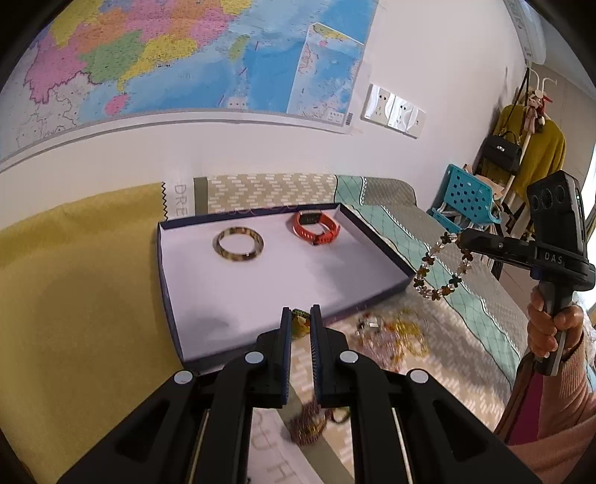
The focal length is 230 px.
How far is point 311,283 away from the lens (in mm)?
272

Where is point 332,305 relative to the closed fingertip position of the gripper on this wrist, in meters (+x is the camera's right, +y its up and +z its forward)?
(0.039, -0.020, 0.122)

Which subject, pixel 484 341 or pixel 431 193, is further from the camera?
pixel 431 193

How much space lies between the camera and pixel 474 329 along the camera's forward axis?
0.873ft

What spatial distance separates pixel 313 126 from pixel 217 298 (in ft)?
1.141

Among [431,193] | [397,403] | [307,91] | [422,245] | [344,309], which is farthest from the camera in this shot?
[431,193]

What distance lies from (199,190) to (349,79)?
0.349 m

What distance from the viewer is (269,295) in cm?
24.3

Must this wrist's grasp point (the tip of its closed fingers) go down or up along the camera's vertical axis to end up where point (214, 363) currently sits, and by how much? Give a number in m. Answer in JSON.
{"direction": "down", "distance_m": 0.051}

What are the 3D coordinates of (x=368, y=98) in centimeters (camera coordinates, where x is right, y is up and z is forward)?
(14.8, 33.6, 38.0)

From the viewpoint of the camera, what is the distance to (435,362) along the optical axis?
0.709 feet

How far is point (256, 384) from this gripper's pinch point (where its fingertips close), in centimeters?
6.3

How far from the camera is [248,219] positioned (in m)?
0.316

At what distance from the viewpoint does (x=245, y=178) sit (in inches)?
14.33

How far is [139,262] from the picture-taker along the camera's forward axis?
231mm

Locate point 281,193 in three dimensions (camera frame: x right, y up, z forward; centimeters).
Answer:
(-3.2, 11.9, 41.4)

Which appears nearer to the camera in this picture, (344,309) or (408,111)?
(344,309)

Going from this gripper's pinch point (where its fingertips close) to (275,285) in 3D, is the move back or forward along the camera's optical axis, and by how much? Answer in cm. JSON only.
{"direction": "forward", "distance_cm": 12.6}

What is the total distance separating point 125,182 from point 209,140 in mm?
150

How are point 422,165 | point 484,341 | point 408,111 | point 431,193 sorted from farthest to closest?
point 431,193, point 422,165, point 408,111, point 484,341

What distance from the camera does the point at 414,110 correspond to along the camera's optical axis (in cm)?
45.7

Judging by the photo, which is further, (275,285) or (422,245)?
(422,245)

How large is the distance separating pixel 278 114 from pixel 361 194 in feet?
0.944

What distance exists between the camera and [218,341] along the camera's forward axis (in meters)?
0.189

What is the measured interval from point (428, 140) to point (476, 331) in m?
0.590

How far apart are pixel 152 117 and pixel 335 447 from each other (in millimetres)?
436

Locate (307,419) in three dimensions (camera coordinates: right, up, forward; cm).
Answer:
(0.7, -13.2, 15.3)
